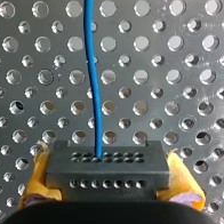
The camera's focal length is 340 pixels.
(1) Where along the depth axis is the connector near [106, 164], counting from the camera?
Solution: approx. 119 mm
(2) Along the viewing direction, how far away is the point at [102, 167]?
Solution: approx. 118 mm
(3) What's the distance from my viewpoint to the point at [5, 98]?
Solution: approx. 221 mm
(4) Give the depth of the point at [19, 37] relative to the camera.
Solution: approx. 209 mm
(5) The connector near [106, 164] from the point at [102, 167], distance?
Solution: approx. 2 mm
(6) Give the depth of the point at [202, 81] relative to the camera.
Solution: approx. 214 mm
